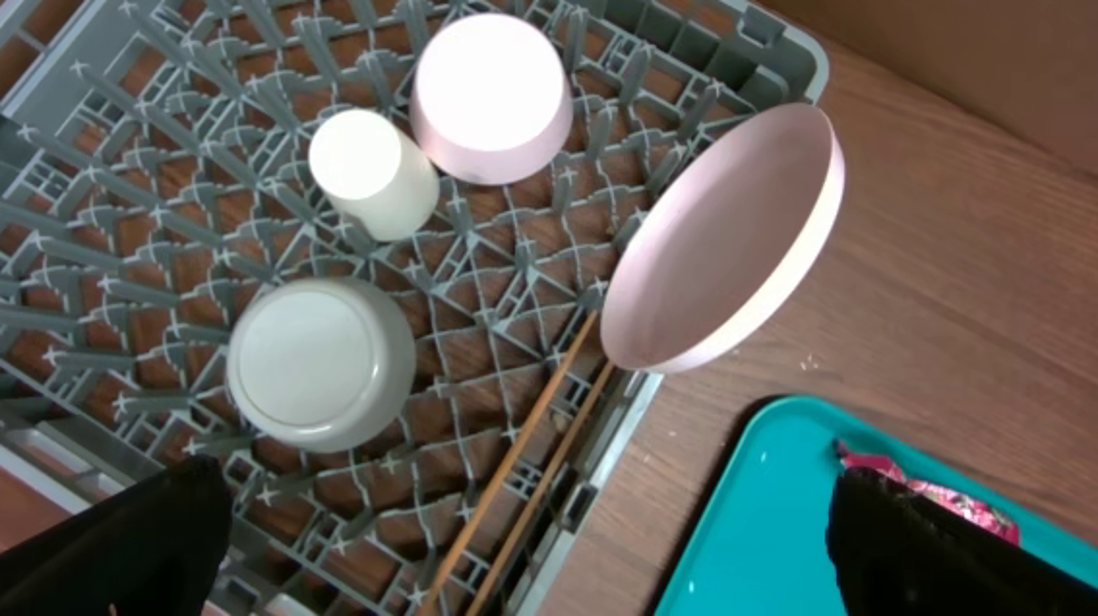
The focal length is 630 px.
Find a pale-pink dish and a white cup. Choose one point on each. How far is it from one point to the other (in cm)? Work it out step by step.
Pale-pink dish: pixel (488, 99), depth ≈ 41.3 cm
White cup: pixel (322, 343), depth ≈ 37.8 cm
Gap across the image ≈ 18.4 cm
Depth gap = 41.3 - 37.8 = 3.5 cm
Total distance = √(gap across the image² + depth gap²) = √(18.4² + 3.5²) = 18.7 cm
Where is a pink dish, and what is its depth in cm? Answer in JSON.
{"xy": [727, 245], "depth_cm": 38.8}
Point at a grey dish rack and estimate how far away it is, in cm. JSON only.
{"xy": [119, 208], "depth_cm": 47.9}
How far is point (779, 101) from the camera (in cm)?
46.9
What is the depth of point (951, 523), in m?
0.073
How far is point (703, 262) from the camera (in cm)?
39.7
